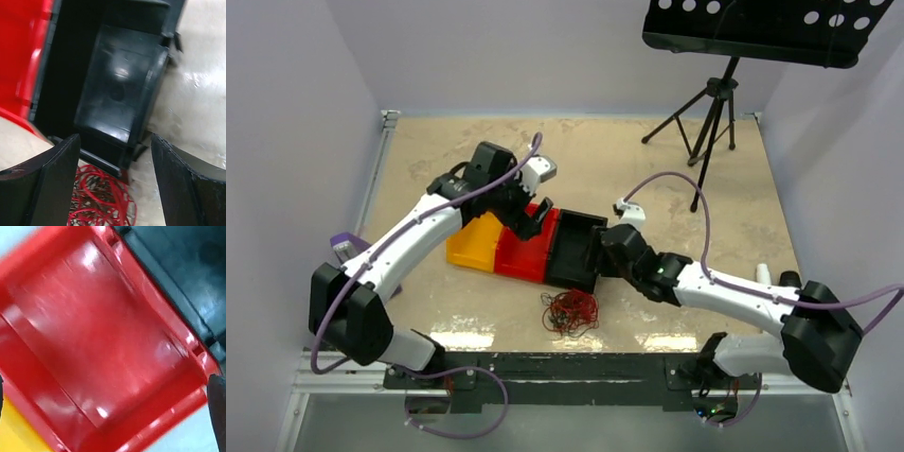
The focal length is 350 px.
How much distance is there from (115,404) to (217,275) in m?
0.14

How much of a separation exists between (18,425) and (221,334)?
0.18 metres

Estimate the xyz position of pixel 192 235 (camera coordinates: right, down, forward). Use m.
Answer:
(0.067, -0.087, 0.290)

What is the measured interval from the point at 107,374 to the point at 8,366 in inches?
3.63

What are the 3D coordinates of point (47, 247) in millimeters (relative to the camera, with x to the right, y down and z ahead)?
(-44, -61, 234)

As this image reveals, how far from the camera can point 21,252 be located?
22.1 centimetres

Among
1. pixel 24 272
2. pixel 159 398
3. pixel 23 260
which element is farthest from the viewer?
pixel 159 398

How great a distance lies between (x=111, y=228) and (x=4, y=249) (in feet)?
0.38

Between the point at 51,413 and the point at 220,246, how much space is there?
7.60 inches

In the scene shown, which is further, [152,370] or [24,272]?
[152,370]

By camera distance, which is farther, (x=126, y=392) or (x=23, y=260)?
(x=126, y=392)

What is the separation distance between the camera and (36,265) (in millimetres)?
262

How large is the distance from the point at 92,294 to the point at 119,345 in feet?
0.16

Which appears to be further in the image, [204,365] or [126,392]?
[126,392]

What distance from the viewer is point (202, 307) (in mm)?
300

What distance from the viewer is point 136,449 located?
27.3 centimetres

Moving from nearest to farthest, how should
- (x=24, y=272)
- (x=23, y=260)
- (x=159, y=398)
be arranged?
(x=23, y=260), (x=24, y=272), (x=159, y=398)

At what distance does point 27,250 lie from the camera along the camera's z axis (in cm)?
22.1

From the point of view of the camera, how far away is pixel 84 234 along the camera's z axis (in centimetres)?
27.0

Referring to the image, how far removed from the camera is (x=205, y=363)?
0.24 m

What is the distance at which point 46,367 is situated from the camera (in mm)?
306

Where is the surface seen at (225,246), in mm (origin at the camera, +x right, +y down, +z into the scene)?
(95, -78, 292)

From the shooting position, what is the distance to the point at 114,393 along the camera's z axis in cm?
31.2
